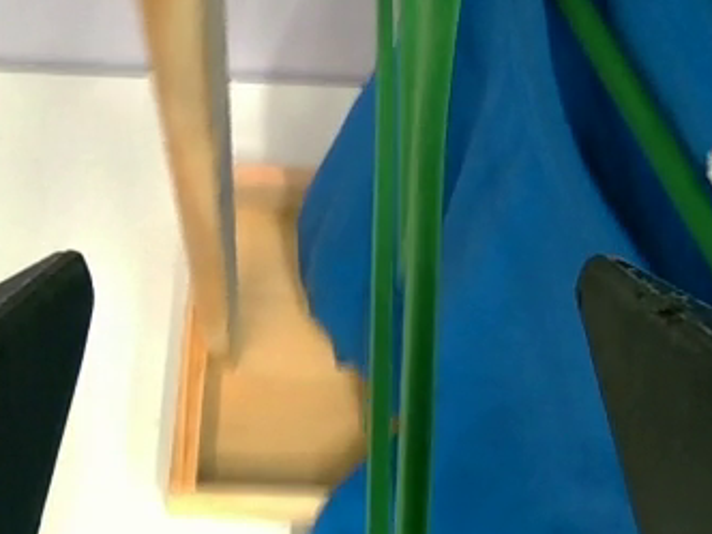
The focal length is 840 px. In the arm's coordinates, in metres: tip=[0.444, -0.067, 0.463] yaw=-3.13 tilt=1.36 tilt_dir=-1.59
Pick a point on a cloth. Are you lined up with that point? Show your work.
Cloth: at (552, 189)
Where the gripper would land if lowered straight down: (265, 509)
Gap right in the image ≈ 0.094 m
Gap up in the image ≈ 0.086 m
Image right, in the arm's axes = (cos(yaw), sin(yaw)) = (cos(-3.13), sin(-3.13)) = (-1.000, -0.012)
Image up, in the arm's axes = (-sin(yaw), cos(yaw)) = (0.012, -1.000)
Move = gap right × image right + gap up × image up = 0.094 × (-1.000, -0.012) + 0.086 × (0.012, -1.000) = (-0.093, -0.087) m
New position = tip + move = (0.444, -0.067) + (-0.093, -0.087) = (0.351, -0.154) m
Distance to move = √((-0.093)² + (-0.087)²) = 0.127 m
Lined up (within 0.02 m)? 0.127 ≥ 0.02, so no
